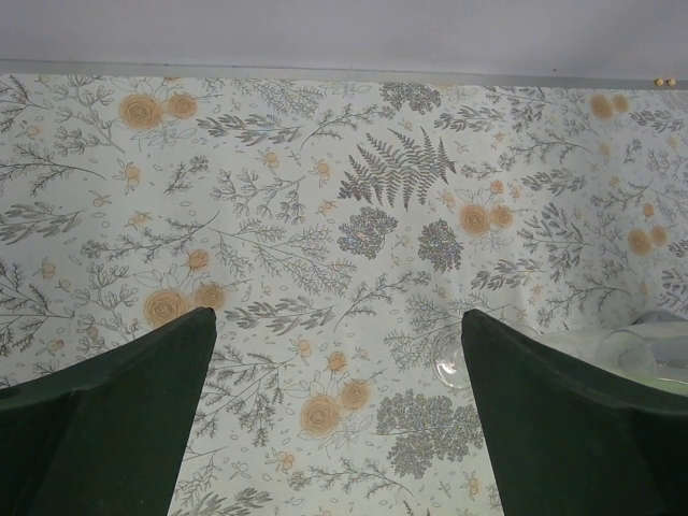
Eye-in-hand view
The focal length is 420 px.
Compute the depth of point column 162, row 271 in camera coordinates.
about 40.3 centimetres
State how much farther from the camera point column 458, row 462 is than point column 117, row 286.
about 6.1 centimetres
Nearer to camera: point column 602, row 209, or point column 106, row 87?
point column 106, row 87
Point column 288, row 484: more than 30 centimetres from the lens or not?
yes
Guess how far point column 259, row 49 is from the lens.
about 45.6 centimetres
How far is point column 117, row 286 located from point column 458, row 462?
about 39.3 centimetres
